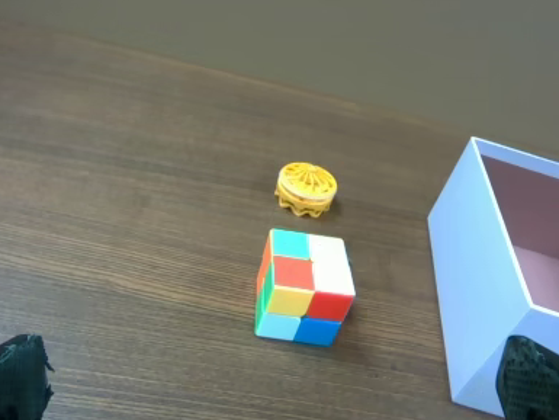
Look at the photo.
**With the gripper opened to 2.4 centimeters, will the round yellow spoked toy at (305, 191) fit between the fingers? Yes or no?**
no

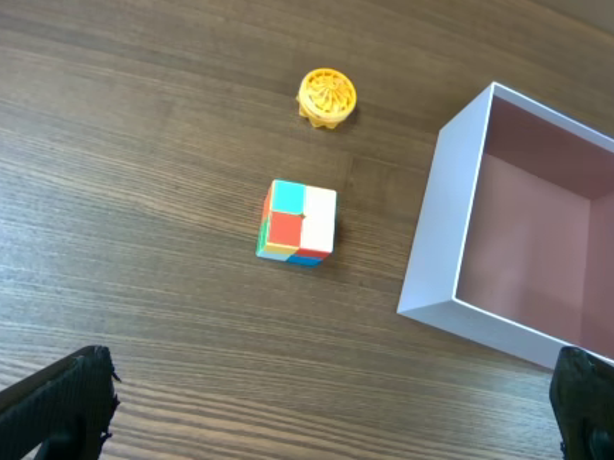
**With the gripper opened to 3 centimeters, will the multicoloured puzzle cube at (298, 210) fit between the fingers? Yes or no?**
no

